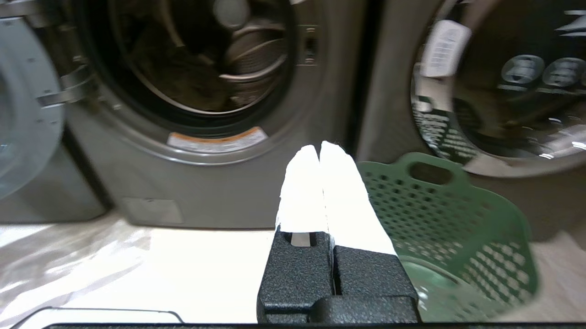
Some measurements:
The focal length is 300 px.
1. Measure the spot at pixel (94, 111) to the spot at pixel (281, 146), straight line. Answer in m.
Around 0.431 meters.
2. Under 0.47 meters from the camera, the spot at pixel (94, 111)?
no
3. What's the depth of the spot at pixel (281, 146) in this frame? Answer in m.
Roughly 0.704 meters from the viewpoint.
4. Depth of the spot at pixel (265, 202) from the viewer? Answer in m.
It's about 0.844 meters away.
